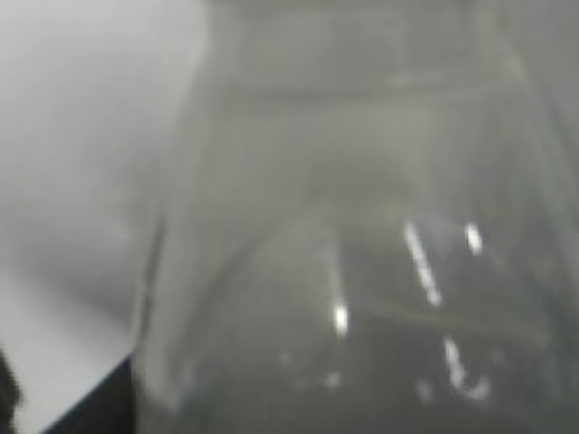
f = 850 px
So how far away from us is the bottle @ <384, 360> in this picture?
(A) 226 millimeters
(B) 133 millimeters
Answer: (B) 133 millimeters
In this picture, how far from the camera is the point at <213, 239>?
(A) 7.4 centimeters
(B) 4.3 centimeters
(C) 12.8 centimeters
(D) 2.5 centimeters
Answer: (C) 12.8 centimeters
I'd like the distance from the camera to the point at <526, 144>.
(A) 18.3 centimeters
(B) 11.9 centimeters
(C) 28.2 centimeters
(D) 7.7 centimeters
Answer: (B) 11.9 centimeters
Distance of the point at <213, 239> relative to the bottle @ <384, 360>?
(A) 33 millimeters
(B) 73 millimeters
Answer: (A) 33 millimeters
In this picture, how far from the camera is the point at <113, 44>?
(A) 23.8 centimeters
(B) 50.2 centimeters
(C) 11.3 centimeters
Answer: (C) 11.3 centimeters
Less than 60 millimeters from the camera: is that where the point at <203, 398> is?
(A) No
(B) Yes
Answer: (A) No
